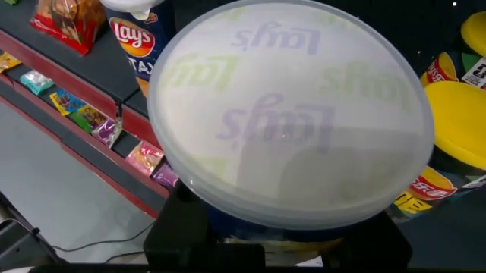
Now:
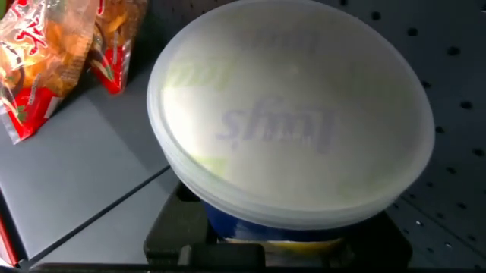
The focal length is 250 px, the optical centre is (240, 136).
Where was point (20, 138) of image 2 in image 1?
[82, 54]
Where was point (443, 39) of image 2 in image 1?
out of view
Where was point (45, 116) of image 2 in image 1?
[92, 41]
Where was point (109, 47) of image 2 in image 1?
out of view
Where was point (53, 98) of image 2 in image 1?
[95, 28]
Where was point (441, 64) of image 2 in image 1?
out of view
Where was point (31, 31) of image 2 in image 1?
out of view
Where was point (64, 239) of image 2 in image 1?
[137, 91]
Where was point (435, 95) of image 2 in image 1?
out of view
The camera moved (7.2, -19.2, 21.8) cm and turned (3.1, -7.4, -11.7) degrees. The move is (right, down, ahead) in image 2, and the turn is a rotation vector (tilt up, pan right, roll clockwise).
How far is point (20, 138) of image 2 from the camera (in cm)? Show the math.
Match in image 1: (82, 54)
Lens distortion: small
Without the rotation = (82, 54) rotated by (-3.1, 7.4, 11.7) degrees = (143, 49)
Disparity in x = 143 - 20 = 123 px
Pixels from centre = 143 - 240 = -97 px
Depth = (focal length · move right - pixels from centre · move ahead) / disparity = (250 · 7.2 - (-97) · 21.8) / 123 = (1800 - (-2114.6)) / 123 = 3914.6 / 123 = 31.8 cm
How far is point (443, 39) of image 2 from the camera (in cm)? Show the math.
Match in image 1: out of view, so can't triangulate
Estimated depth ≈ 14.9 cm
